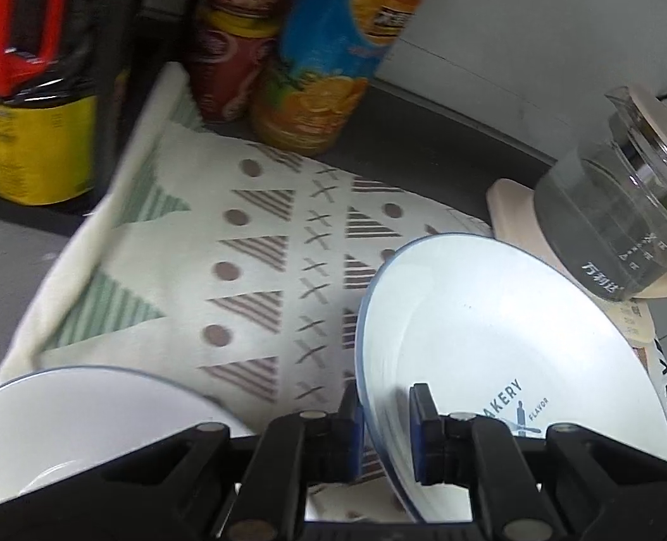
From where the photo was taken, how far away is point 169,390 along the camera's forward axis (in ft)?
0.703

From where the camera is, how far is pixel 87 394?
204mm

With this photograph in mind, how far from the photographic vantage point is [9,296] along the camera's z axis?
236 millimetres

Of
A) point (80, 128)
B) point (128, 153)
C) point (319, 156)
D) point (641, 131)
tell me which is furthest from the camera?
point (319, 156)

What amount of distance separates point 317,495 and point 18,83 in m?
0.271

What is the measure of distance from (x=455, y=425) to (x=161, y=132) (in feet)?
0.848

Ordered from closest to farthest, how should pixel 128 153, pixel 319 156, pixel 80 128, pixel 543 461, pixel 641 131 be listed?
pixel 543 461 → pixel 80 128 → pixel 128 153 → pixel 641 131 → pixel 319 156

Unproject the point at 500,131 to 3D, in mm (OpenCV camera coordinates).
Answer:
(176, -151, 468)

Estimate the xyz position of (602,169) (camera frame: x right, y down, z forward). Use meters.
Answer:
(0.213, -0.083, 0.328)

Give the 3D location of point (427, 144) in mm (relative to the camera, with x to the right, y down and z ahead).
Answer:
(89, -123, 440)

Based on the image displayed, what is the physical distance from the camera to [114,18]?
0.511 feet

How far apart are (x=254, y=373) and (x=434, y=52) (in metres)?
0.319

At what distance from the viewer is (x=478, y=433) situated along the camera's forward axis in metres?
0.094

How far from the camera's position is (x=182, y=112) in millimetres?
306

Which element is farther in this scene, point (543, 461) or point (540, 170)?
point (540, 170)

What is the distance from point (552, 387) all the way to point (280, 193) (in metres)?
0.239

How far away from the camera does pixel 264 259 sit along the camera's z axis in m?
0.316

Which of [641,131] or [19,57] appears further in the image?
[641,131]

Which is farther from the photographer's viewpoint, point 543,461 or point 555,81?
point 555,81

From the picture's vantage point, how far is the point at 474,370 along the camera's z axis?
194mm

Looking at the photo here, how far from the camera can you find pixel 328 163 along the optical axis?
0.391 m

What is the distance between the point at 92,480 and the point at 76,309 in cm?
20.6
